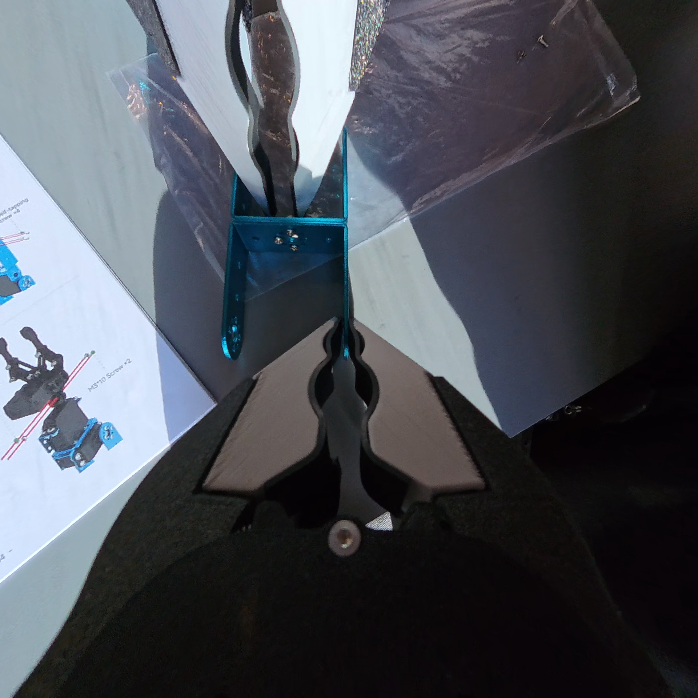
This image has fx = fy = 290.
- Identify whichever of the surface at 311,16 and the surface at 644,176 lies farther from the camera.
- The farther one is the surface at 644,176.
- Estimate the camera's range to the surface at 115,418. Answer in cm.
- The camera is 14.0 cm from the surface at 115,418.
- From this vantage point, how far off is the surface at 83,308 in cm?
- About 15.0 cm.
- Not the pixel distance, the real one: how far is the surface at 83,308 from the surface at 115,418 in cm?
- ~6.0 cm
